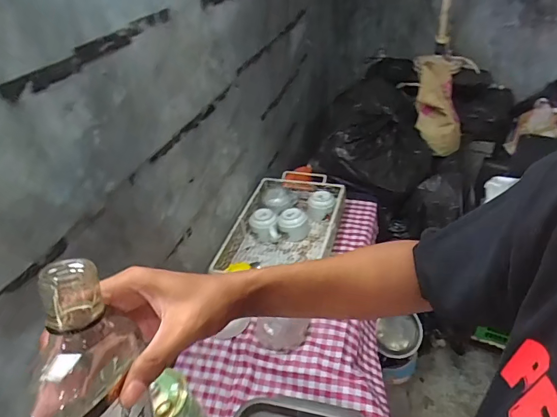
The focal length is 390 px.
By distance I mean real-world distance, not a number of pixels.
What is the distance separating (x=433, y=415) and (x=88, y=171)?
146.1cm

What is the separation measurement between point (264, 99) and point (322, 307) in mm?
933

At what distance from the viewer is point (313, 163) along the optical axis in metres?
1.28

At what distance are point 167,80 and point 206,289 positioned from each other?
51.0cm

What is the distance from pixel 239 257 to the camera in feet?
3.54

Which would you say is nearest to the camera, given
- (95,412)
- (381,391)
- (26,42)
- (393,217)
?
(95,412)

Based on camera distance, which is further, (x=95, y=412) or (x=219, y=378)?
(x=219, y=378)

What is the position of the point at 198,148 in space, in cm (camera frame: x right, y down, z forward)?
(-17.1, -12.8, 85.0)

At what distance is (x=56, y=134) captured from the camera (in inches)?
20.02

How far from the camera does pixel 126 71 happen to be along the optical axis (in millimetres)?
616

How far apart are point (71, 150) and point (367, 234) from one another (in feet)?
2.61

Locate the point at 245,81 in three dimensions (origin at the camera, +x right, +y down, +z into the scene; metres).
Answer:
(-0.088, -0.345, 1.065)

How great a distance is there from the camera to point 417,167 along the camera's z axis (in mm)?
1324

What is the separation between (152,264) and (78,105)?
0.32 m

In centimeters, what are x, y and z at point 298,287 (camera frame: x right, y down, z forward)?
(1.9, 7.2, 35.3)

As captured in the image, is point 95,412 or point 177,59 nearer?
point 95,412

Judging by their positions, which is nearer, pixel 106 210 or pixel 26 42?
pixel 26 42

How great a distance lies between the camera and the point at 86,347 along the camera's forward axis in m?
0.23

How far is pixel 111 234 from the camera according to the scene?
0.62m

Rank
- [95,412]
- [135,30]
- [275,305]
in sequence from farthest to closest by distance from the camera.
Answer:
[135,30]
[275,305]
[95,412]

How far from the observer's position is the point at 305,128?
4.532 feet

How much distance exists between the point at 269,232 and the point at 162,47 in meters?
0.54

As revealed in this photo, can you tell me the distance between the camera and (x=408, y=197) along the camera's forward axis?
4.135ft
